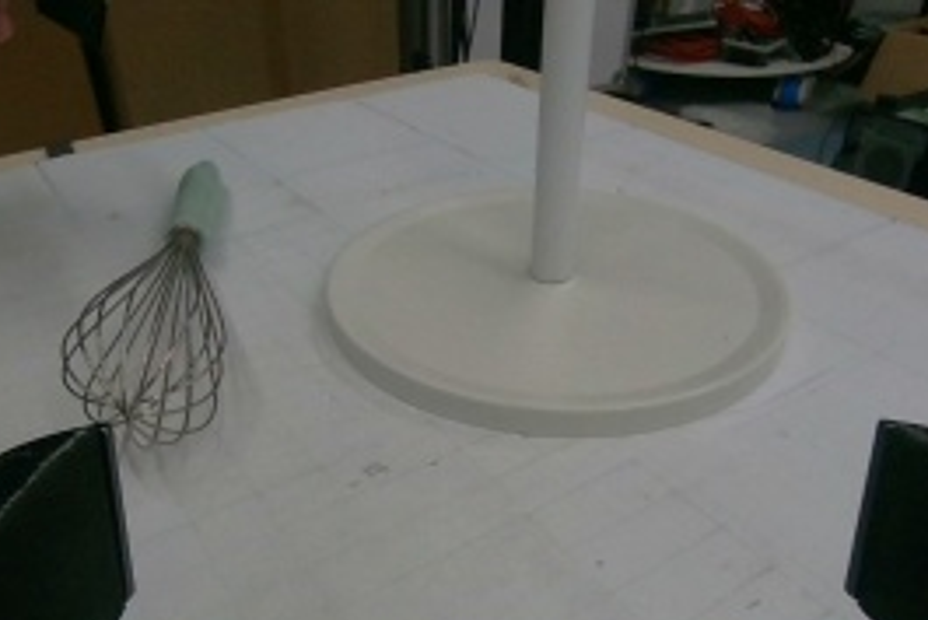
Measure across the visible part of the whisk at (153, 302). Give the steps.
Real size ≈ 6.4 cm
Edge pixels: (89, 302), (218, 302)
Size in pixels = 218 - 89 = 129 px
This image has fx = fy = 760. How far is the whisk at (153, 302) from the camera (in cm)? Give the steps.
Depth = focal length × real size / size in pixels = 760 × 6.4 / 129 = 37.7 cm
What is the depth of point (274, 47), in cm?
188.4
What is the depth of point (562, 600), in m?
0.220
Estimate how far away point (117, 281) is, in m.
0.385
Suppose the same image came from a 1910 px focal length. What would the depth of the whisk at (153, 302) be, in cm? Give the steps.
Depth = focal length × real size / size in pixels = 1910 × 6.4 / 129 = 94.8 cm
